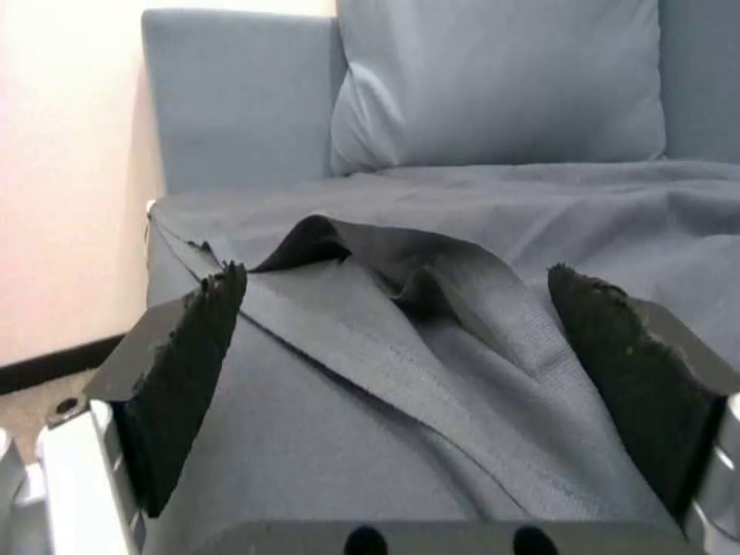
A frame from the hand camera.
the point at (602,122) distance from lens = 66 cm
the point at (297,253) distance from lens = 24 cm
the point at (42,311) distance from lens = 86 cm
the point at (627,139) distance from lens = 67 cm
